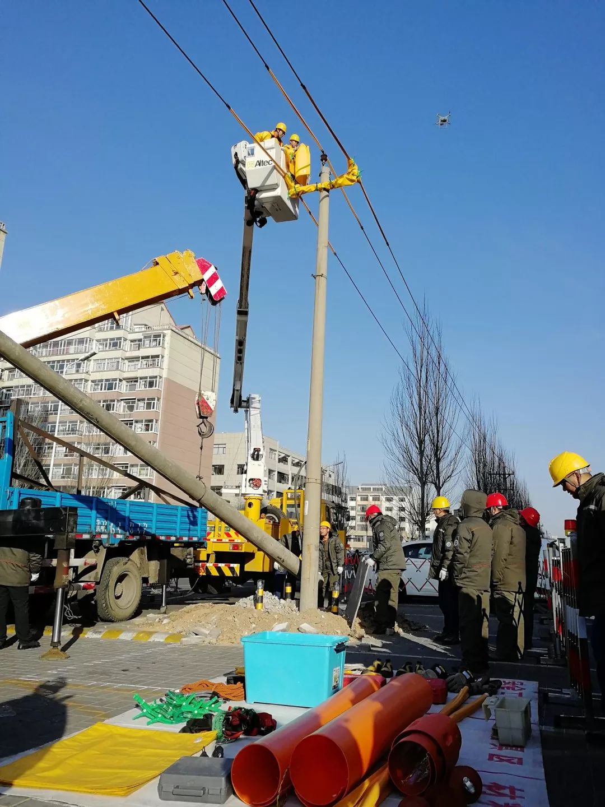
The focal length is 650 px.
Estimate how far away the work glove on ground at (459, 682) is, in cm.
595.7
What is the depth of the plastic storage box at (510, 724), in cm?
450.0
